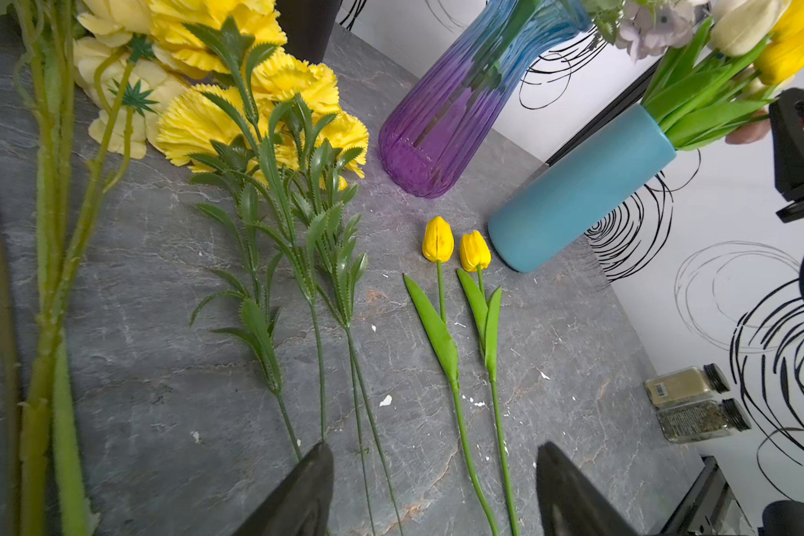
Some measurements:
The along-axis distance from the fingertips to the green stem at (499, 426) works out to 12.9 cm.
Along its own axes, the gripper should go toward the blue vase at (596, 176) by 17.9 cm to the right and 2.8 cm up.
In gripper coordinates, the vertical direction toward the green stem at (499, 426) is down.
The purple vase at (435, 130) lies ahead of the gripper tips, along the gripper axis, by 28.8 cm.
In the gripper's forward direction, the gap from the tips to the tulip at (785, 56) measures 24.9 cm.
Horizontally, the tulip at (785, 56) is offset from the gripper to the right.
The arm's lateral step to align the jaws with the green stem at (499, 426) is 5.6 cm to the right.
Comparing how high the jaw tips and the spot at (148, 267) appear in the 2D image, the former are lower.
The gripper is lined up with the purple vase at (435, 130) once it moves 0.1 cm to the left and 7.1 cm up.
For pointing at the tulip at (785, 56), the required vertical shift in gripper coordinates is up.
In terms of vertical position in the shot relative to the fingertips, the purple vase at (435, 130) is further up.
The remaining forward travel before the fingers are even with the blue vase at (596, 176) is 29.2 cm.
